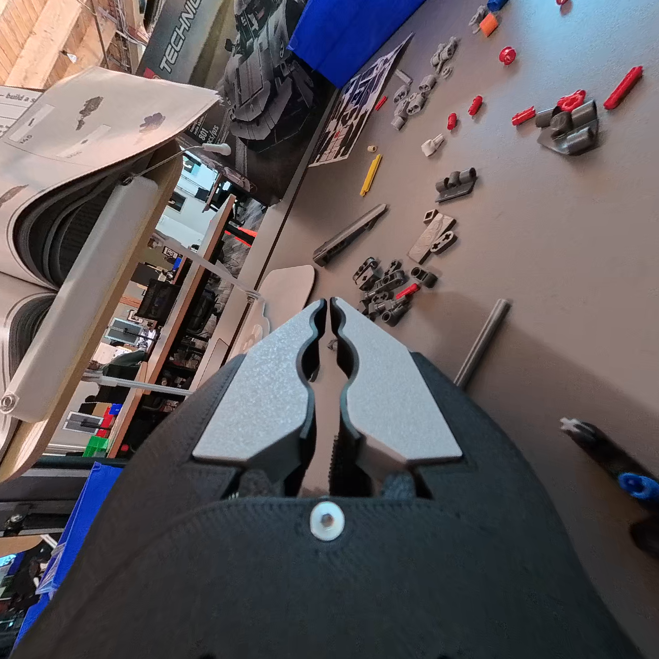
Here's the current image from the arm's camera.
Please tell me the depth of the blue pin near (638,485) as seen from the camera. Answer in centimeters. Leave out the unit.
6.6
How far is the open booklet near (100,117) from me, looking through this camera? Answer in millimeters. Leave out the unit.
271
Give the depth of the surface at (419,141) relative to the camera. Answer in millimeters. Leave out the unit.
231
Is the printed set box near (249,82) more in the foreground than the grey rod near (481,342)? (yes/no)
No
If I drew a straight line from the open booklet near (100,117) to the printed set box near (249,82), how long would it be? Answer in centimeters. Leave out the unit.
29.2
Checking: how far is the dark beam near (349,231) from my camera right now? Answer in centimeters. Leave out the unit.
25.2
